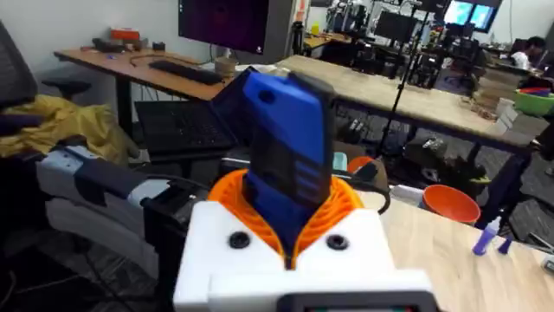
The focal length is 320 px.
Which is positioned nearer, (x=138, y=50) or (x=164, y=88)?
(x=164, y=88)

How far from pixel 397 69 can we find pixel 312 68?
217.3 cm

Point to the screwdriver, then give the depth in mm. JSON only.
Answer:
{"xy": [290, 173], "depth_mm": 166}

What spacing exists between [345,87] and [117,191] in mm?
2052

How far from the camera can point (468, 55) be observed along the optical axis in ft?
16.50

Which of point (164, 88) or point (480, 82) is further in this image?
point (480, 82)

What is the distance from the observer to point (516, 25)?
5.16 metres

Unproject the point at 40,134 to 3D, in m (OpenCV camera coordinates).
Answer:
(-1.016, -0.070, 1.333)

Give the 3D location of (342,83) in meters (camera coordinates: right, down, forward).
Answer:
(0.448, -0.494, 2.309)

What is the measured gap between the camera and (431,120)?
2.01m

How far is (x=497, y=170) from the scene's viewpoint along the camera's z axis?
2.97m

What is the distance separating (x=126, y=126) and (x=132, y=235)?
7.376 feet

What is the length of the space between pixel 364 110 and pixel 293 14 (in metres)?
1.37

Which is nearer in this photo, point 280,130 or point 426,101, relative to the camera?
point 280,130

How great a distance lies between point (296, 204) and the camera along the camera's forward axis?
16.8cm

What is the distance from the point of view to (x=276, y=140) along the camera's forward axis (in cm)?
16.2

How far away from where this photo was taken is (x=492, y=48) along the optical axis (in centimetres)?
507.6

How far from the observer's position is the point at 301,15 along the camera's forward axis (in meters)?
3.11
